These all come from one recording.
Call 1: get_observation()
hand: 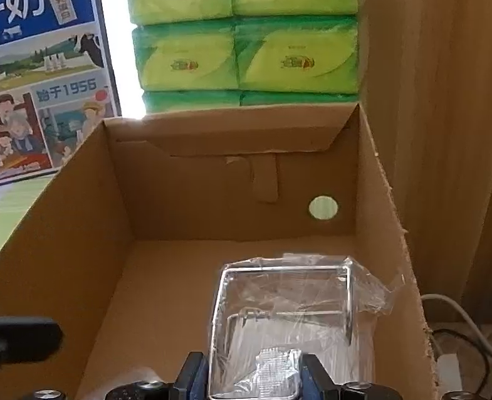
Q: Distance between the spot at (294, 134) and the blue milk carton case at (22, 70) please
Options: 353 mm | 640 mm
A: 353 mm
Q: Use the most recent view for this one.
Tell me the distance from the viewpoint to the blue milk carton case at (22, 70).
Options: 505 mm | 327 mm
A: 505 mm
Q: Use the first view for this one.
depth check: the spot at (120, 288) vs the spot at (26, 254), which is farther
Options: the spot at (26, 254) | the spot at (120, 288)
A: the spot at (120, 288)
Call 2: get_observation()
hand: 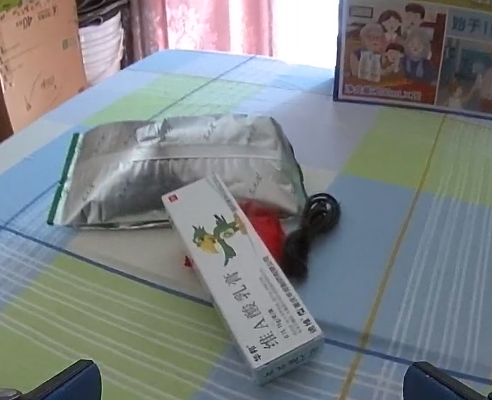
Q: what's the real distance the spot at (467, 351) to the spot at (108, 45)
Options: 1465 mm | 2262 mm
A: 1465 mm
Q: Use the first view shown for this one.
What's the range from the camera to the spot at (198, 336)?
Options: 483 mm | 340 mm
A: 340 mm
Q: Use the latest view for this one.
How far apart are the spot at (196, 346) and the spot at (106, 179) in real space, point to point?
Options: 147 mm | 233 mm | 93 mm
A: 147 mm
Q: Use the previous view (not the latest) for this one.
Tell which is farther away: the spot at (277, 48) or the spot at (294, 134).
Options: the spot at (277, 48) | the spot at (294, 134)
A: the spot at (277, 48)
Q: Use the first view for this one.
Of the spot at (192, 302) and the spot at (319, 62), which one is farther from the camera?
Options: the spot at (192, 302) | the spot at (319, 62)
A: the spot at (319, 62)
